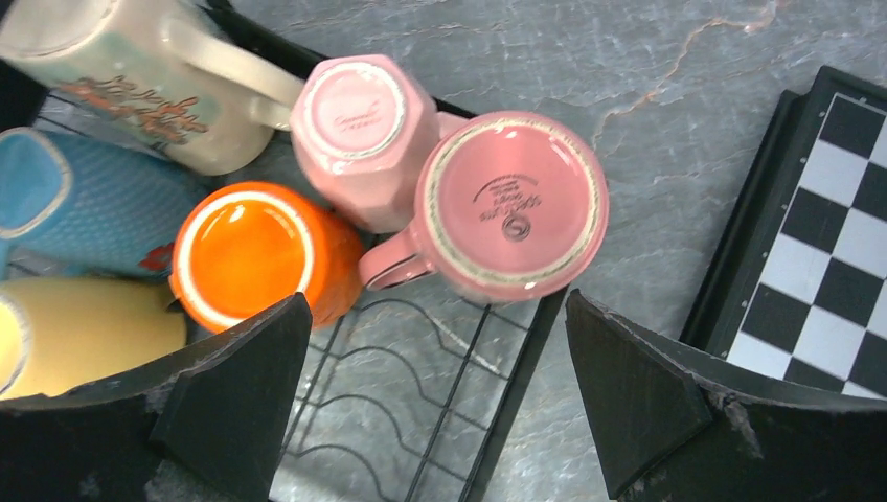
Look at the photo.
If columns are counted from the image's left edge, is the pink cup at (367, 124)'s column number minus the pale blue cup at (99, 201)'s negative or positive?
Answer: Positive.
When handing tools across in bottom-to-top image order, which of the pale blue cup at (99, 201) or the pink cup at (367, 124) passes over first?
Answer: The pale blue cup.
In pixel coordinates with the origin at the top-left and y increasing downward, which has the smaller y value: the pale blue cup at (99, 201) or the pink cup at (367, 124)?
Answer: The pink cup.
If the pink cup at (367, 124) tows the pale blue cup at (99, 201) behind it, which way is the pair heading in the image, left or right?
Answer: Right.
